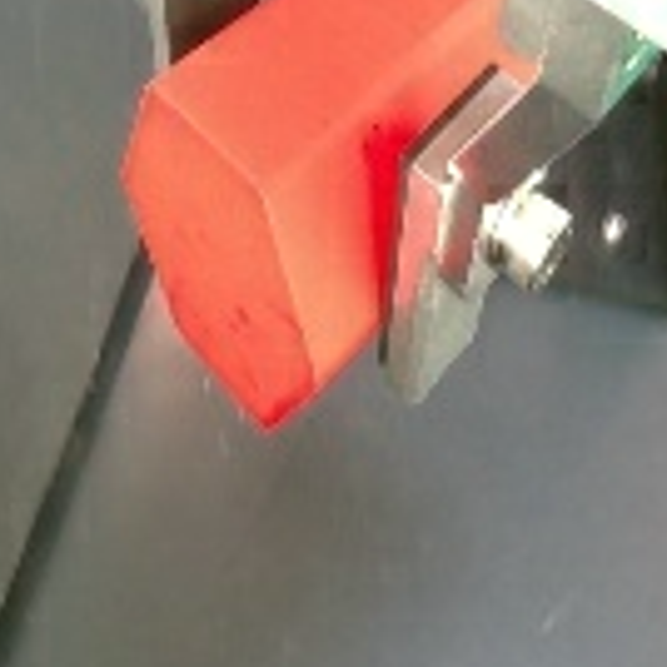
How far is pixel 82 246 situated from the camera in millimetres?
295

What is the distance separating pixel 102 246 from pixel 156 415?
57mm

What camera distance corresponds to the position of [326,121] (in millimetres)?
113

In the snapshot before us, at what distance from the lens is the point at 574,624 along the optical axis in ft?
0.851

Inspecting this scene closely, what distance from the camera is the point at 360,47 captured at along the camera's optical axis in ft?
0.399

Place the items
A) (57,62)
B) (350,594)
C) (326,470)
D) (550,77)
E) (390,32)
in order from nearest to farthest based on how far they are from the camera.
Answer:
(550,77) < (390,32) < (350,594) < (326,470) < (57,62)

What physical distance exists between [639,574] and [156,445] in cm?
17.3

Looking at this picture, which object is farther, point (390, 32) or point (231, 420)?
point (231, 420)

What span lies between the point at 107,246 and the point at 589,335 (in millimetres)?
197

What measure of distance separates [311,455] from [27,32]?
0.552 feet

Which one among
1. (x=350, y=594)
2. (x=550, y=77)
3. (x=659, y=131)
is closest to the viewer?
(x=550, y=77)

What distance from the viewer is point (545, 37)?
3.96 inches

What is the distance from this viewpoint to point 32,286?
0.899 ft

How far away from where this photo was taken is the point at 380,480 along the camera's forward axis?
0.282 meters

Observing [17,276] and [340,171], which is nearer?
[340,171]

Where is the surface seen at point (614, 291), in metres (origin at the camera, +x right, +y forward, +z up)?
(0.116, 0.331, 0.013)

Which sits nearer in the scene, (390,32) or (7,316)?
(390,32)

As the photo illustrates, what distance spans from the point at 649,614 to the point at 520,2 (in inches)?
8.16

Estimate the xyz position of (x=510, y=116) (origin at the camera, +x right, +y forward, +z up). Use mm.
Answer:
(23, 105, 21)

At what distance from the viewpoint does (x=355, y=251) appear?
0.122m

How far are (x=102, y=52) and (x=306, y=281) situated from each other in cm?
25.1

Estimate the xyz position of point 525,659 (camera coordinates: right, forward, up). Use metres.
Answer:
(0.062, 0.252, -0.079)

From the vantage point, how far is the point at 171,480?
275 millimetres
